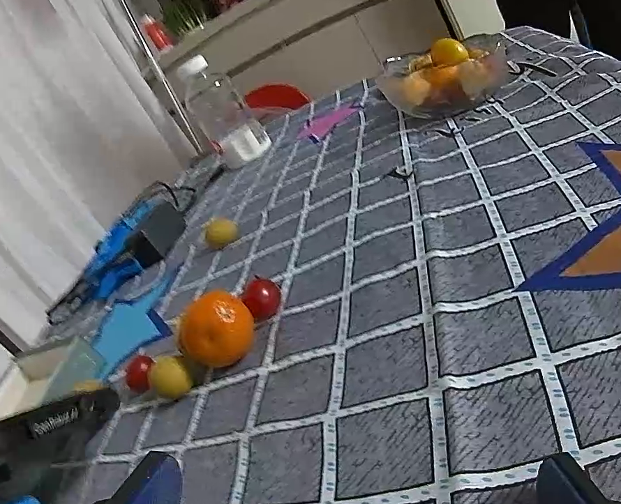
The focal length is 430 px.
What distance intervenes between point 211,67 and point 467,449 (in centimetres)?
169.9

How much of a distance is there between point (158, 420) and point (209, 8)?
6.935 ft

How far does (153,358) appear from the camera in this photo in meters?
0.279

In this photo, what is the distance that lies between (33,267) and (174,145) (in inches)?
36.78

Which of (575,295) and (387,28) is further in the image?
(387,28)

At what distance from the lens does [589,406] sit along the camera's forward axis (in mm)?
107

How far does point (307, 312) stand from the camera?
0.740 feet

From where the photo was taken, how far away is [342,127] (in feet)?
1.537

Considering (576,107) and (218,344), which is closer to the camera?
(218,344)

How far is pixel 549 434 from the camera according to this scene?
4.27 inches

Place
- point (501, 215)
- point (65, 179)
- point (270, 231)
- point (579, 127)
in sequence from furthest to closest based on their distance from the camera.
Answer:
point (65, 179)
point (270, 231)
point (579, 127)
point (501, 215)

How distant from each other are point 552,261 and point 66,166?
1371 mm

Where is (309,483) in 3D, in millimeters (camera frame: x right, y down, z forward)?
(-2, 83, 140)

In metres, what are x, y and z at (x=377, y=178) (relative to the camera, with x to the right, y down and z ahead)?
(0.048, -0.054, 0.311)

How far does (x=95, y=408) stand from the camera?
0.631 ft

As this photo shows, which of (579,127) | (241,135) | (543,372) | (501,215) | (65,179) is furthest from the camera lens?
(65,179)

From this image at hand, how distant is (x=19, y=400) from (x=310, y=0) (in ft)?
4.893

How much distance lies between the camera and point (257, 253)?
12.49 inches

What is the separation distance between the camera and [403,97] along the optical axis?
359 mm

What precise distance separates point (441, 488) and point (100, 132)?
1551 millimetres

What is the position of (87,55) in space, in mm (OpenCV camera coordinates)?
(-830, -761, 1332)

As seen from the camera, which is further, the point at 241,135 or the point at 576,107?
the point at 241,135

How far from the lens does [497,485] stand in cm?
10.5
